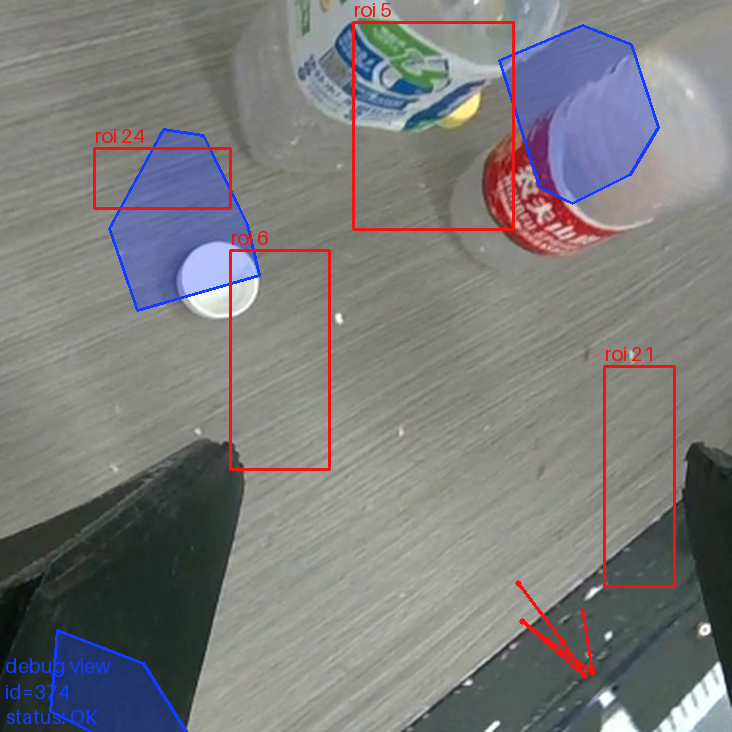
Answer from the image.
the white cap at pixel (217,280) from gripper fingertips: 19.9 centimetres
